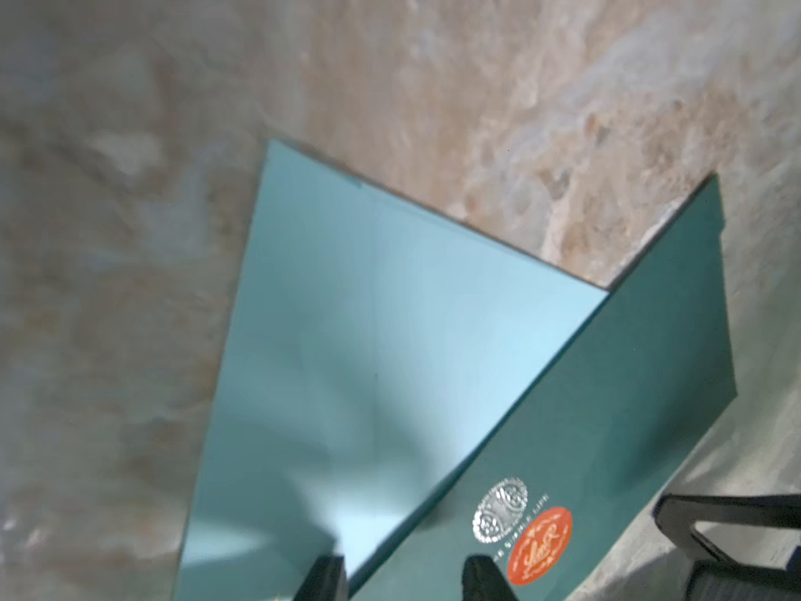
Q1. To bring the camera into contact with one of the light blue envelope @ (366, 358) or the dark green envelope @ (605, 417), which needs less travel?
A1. the light blue envelope

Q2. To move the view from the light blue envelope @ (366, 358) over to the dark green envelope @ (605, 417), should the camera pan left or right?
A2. right

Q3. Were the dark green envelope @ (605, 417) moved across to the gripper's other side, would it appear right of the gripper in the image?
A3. no

